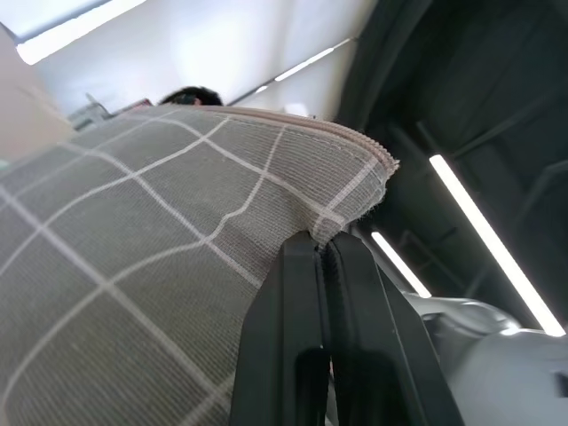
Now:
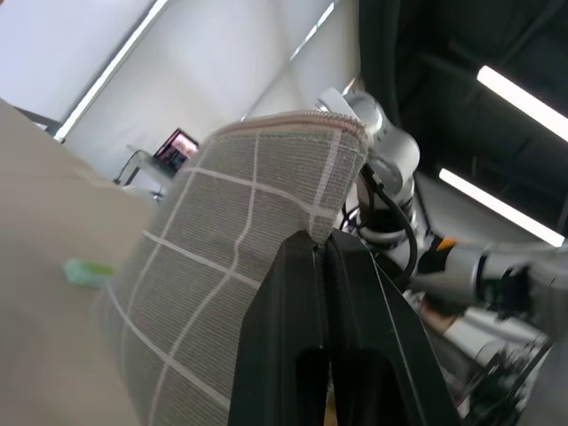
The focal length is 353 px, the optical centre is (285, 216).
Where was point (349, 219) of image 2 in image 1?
hidden
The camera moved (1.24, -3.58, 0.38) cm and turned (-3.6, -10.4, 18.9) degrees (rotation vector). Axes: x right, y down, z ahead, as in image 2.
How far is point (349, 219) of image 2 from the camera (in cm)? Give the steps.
Same point in image 1: hidden, so can't triangulate
Depth by eye ≈ 40.5 cm
